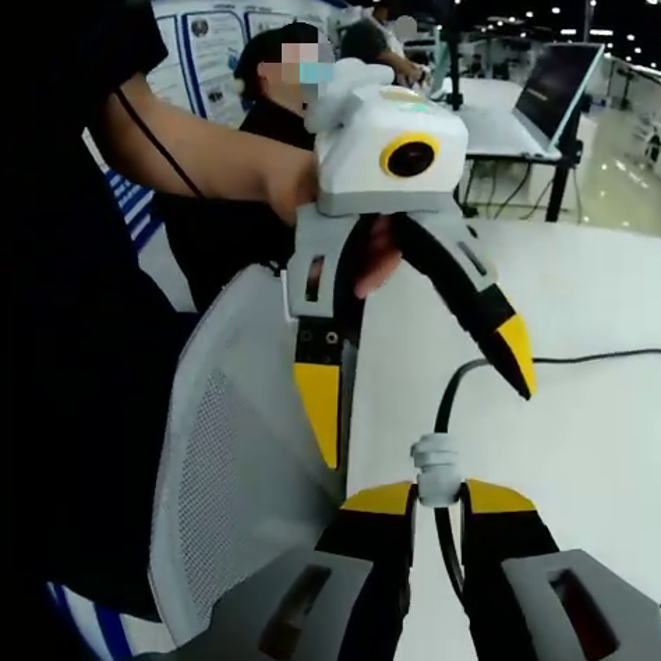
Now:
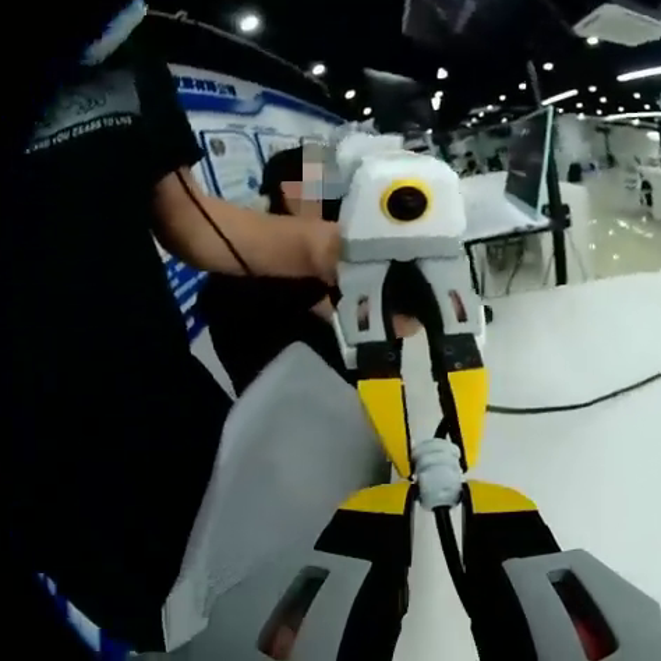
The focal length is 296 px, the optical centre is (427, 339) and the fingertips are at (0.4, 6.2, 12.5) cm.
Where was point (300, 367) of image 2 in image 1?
[259, 296]
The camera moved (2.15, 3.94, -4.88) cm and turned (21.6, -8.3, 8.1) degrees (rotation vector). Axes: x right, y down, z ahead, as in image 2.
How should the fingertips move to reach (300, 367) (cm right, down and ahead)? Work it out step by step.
In image 1: (259, 296)
Lens distortion: too large to triangulate
Estimated depth ≈ 32.7 cm
Right of the camera ≈ -15.0 cm
Down from the camera ≈ 3.3 cm
From the fingertips = (right, down, depth) - fingertips = (-15.0, 3.3, 32.7) - (0.4, 6.2, 12.5) = (-15.4, -2.9, 20.2) cm
Would the fingertips close on that exact spot? no
